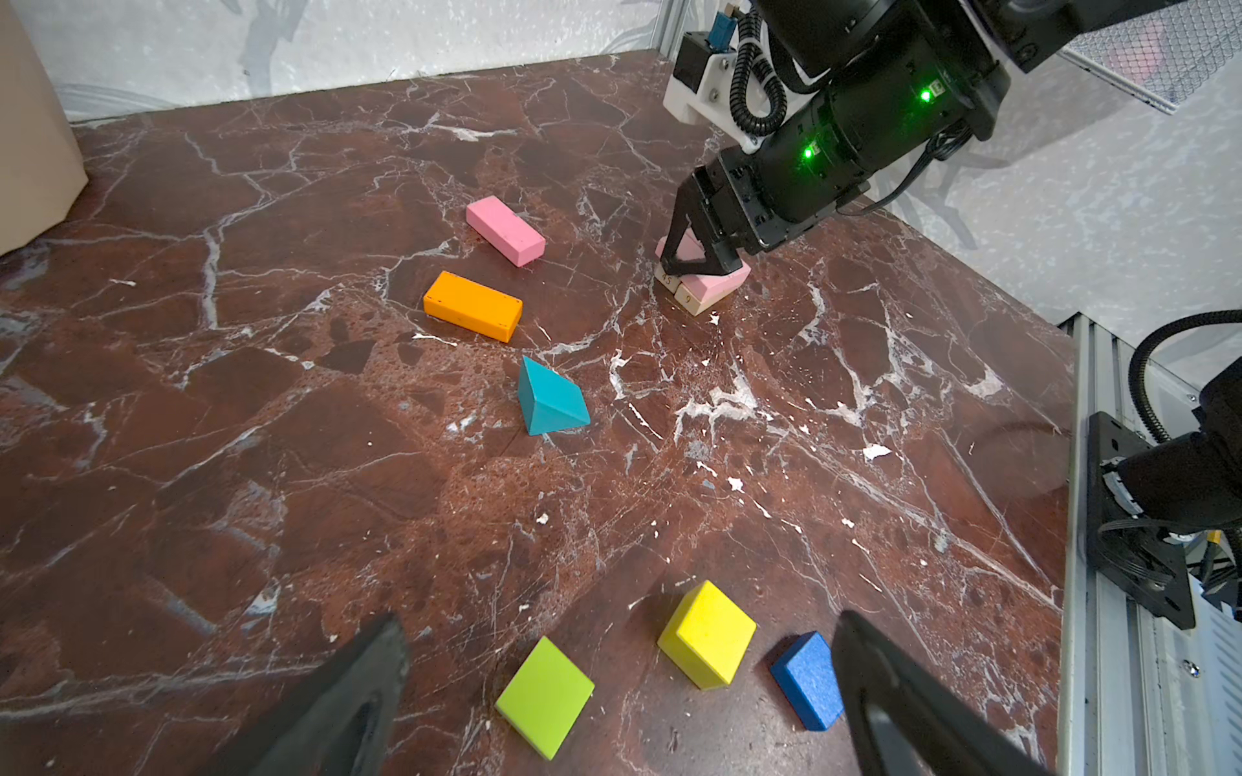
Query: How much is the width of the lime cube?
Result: 1.2 inches
